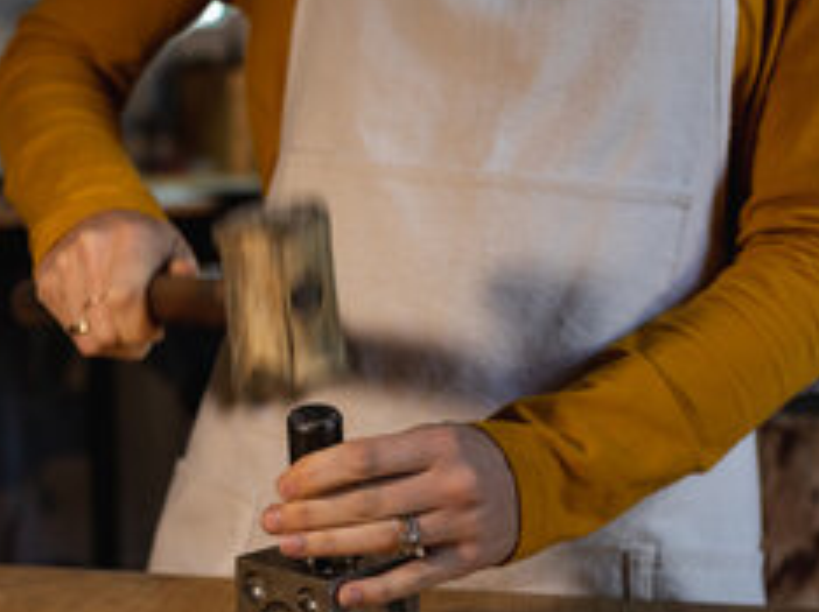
The hammer measures 11 centimeters across.
From the viewpoint of this photo, the hammer is 143 centimeters away.
